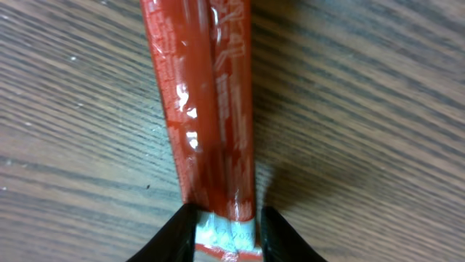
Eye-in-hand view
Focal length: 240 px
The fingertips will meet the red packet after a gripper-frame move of 0.8 cm to the left, 7.0 cm up and 0.6 cm back.
